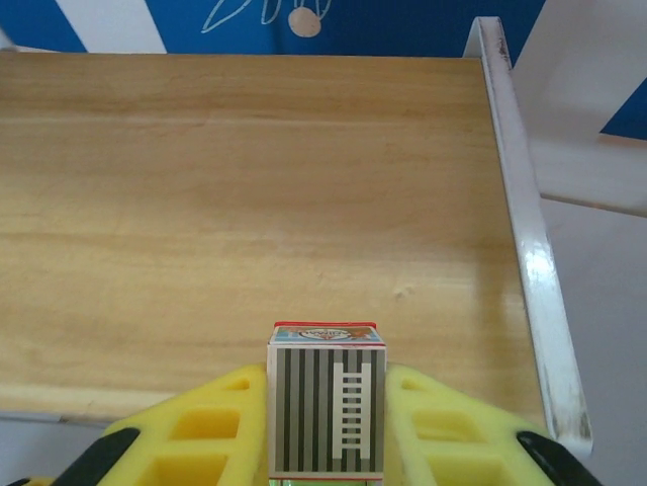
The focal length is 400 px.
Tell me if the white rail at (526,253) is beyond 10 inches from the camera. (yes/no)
No.
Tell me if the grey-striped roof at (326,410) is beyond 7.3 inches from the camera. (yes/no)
No.
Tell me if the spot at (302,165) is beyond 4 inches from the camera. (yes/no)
Yes.
